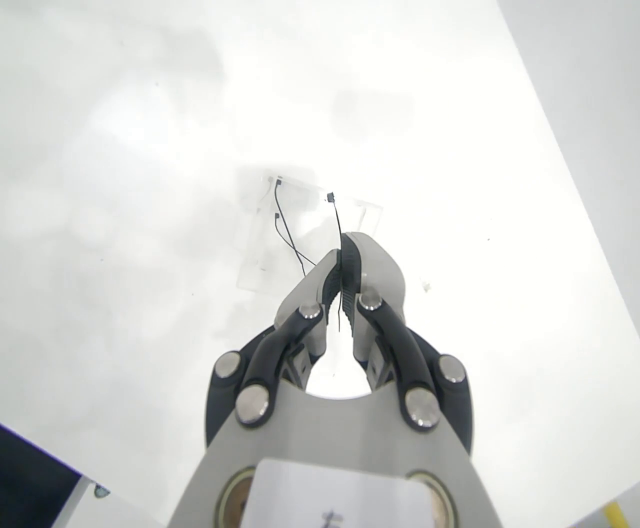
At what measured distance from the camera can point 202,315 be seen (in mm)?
215

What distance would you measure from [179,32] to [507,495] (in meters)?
0.637

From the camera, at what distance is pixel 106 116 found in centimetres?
17.4

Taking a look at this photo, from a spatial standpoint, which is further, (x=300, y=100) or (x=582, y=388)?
(x=582, y=388)

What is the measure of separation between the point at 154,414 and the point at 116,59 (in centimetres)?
32.1

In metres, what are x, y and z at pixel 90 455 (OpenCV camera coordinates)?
(-0.262, 0.219, 0.231)

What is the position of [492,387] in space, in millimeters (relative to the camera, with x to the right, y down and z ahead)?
(185, 169, 268)

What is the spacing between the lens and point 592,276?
0.817 ft

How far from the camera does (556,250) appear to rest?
0.239 m

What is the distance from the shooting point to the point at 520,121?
209 mm

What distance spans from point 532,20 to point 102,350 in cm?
48.1

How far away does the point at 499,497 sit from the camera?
0.308 metres

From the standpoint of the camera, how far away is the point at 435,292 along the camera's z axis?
23.6 centimetres

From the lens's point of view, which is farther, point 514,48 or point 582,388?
point 582,388

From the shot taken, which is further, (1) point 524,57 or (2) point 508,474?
(2) point 508,474

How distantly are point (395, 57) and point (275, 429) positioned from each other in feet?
0.835

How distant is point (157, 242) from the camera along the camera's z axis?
197 mm

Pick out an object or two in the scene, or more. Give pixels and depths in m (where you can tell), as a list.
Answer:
- clear plastic sheet (260, 260)
- small white scrap (426, 286): 0.234 m
- thin black zip tie (336, 220)
